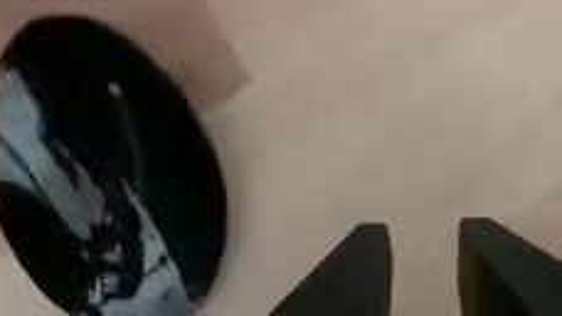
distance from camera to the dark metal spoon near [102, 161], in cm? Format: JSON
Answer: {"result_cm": 12.7}
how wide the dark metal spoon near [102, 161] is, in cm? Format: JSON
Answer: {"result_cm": 3.6}
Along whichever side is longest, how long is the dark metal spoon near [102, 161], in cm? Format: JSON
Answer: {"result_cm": 5.2}
